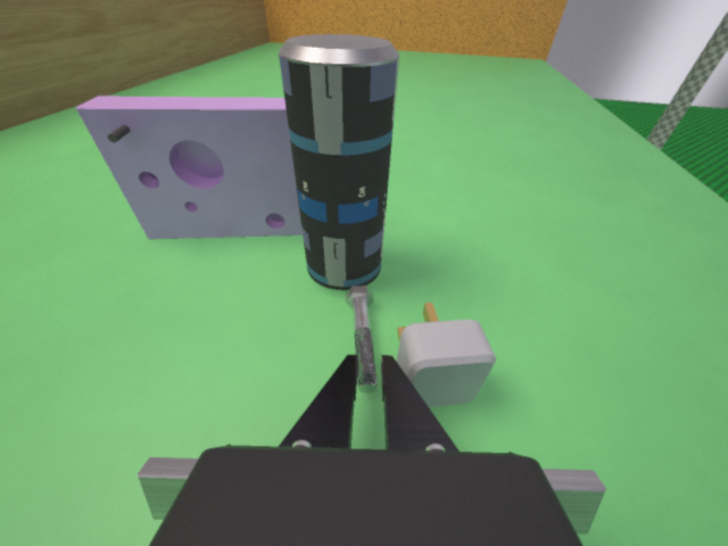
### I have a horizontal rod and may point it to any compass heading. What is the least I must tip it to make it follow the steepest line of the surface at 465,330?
0°.

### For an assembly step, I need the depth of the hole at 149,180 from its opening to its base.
1.3 centimeters.

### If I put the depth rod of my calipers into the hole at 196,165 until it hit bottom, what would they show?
1.6 centimeters.

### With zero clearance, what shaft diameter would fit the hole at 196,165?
3.4 centimeters.

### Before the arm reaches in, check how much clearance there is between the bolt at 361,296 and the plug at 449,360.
1.0 centimeters.

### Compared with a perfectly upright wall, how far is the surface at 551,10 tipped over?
0°.

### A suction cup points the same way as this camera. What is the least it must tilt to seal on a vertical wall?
43°.

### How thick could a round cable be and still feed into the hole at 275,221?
1.5 centimeters.

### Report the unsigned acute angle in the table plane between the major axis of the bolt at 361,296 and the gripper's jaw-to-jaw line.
84°.

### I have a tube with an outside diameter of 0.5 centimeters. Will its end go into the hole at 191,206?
Yes.

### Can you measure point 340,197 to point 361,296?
6.3 centimeters.

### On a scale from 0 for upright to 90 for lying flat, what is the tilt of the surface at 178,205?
0°.

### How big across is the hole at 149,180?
1.3 centimeters.

